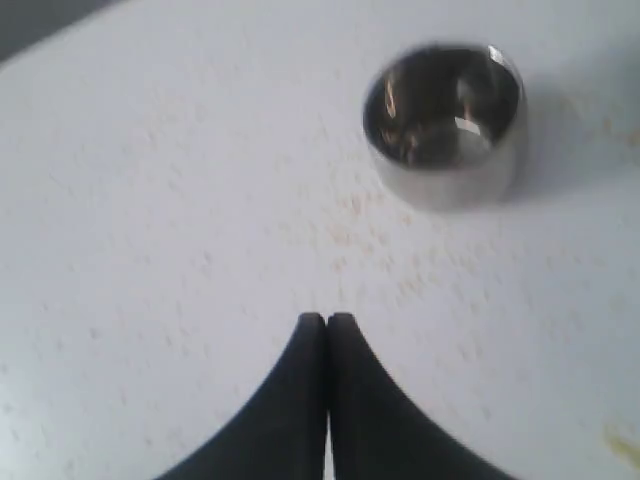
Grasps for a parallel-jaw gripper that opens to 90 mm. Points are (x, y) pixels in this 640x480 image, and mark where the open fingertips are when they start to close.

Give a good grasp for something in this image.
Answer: [[358, 144], [538, 107]]

